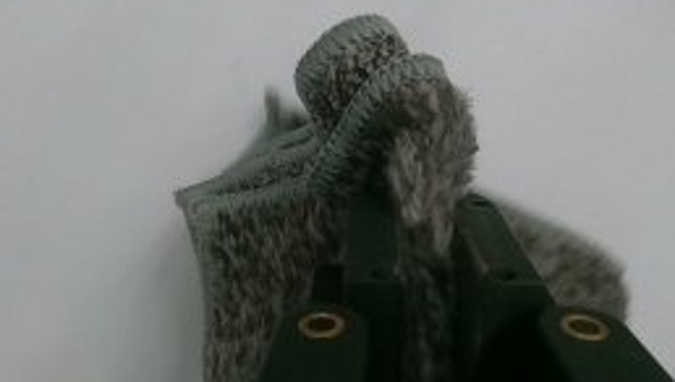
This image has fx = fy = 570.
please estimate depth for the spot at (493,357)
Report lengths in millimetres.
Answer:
about 76 mm
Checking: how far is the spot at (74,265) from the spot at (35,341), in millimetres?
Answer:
about 28 mm
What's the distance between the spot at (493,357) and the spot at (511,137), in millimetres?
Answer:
about 164 mm
